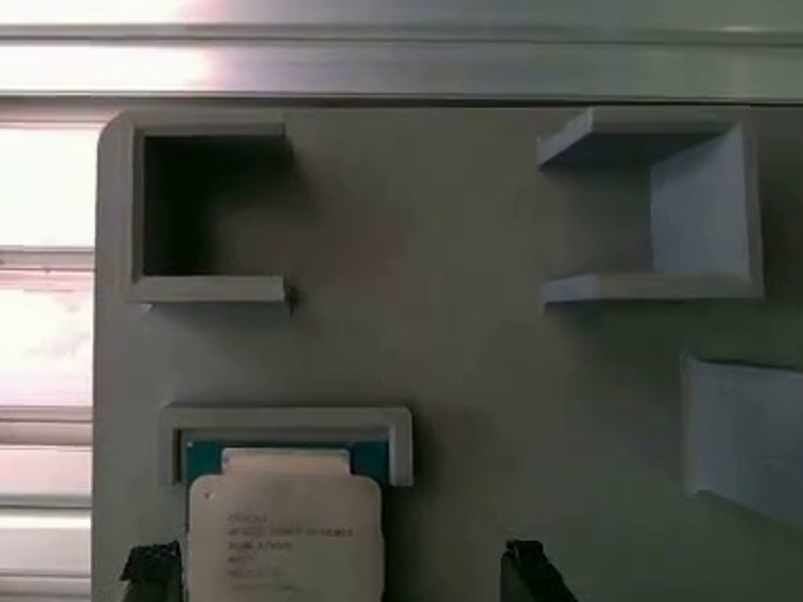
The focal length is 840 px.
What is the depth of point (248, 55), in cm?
21.4
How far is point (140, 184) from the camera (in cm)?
16.8
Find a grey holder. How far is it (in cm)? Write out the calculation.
Position in the image: (689, 157)
Opposite edges: (646, 109), (652, 299)
Apparent size = sqrt((652 - 646)^2 + (299 - 109)^2) = 190 px
Physical size ≈ 3.8 cm
Depth = focal length * physical size / apparent size = 840 * 3.8 / 190 = 16.8 cm
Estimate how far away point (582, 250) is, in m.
0.202
